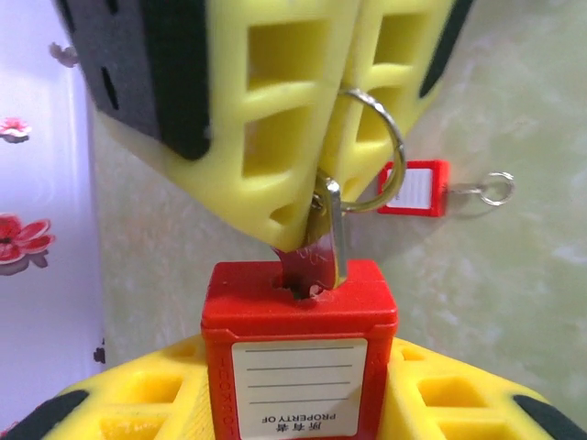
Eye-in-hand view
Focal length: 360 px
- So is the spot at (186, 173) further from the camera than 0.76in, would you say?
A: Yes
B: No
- A
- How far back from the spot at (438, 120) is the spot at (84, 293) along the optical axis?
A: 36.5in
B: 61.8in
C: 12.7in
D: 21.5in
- C
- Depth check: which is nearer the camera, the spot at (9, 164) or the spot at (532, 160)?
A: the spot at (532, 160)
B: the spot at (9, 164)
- A
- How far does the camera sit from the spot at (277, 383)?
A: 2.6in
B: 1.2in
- A
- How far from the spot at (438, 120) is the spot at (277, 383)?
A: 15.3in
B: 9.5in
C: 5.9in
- B
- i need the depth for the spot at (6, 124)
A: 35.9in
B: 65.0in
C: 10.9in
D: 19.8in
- D
